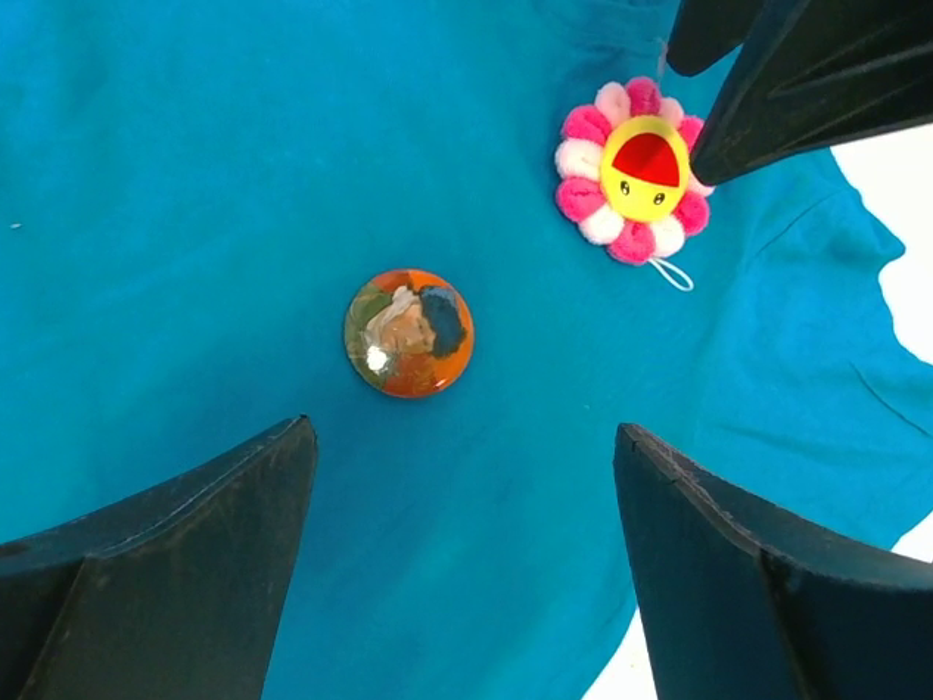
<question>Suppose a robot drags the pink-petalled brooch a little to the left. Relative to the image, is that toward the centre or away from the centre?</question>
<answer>Toward the centre.</answer>
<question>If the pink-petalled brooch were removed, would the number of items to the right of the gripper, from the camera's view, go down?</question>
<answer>Yes.</answer>
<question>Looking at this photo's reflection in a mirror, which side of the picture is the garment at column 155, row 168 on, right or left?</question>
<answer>Right.</answer>
